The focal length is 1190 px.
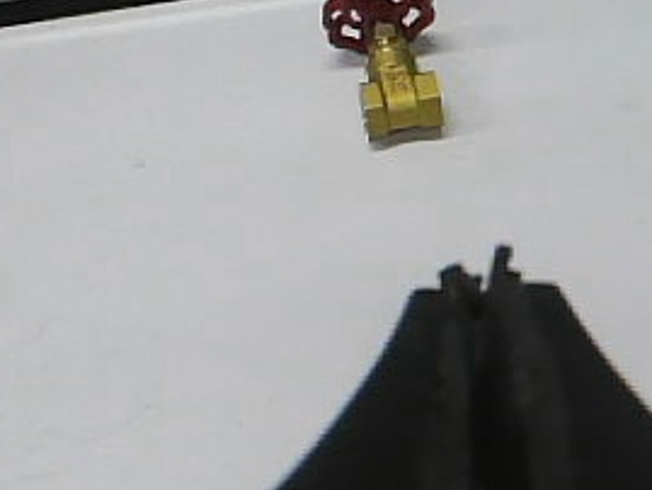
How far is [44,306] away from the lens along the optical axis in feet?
1.581

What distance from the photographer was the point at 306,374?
443 millimetres

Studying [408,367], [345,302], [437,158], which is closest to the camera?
[408,367]

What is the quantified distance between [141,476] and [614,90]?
0.851ft

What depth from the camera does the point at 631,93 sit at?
52.2 centimetres

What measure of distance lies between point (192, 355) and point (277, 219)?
0.071 meters

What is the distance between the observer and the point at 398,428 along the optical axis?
9.4 cm

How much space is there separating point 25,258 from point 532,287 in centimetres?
39.9

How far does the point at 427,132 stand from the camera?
52.2 centimetres

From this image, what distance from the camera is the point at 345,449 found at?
0.092m

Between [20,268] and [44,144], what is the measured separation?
72 mm

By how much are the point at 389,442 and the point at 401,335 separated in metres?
0.024

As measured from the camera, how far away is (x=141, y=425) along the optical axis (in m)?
0.438

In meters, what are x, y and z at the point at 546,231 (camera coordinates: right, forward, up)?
(0.088, 0.474, 0.005)

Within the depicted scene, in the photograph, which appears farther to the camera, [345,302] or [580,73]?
[580,73]

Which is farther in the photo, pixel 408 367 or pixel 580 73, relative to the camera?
pixel 580 73

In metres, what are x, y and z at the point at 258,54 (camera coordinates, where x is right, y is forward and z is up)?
(-0.033, 0.573, 0.091)

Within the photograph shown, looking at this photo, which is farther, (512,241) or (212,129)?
(212,129)

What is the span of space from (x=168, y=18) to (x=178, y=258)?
16.4 centimetres

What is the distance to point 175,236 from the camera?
498 mm

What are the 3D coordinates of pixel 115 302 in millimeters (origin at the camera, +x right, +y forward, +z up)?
(-80, 478, -21)

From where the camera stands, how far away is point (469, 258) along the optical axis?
1.541 feet

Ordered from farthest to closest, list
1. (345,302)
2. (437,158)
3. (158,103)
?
(158,103) > (437,158) > (345,302)
